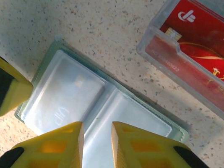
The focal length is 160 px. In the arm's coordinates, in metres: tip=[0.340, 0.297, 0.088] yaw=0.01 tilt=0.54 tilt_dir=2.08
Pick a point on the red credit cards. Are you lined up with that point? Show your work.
Red credit cards: pixel (199, 29)
Where the gripper would land: (116, 105)
Gap right in the image ≈ 0.062 m
Gap up in the image ≈ 0.060 m
Image right, in the arm's axes = (cos(yaw), sin(yaw)) = (cos(0.01), sin(0.01)) = (1.000, 0.010)
Image up, in the arm's axes = (-sin(yaw), cos(yaw)) = (-0.010, 1.000)
Move = gap right × image right + gap up × image up = 0.062 × (1.000, 0.010) + 0.060 × (-0.010, 1.000) = (0.061, 0.061) m
Target = tip + move = (0.340, 0.297) + (0.061, 0.061) = (0.401, 0.358) m
Distance to move = √(0.061² + 0.061²) = 0.086 m
Lined up (within 0.02 m)? 0.086 ≥ 0.02, so no
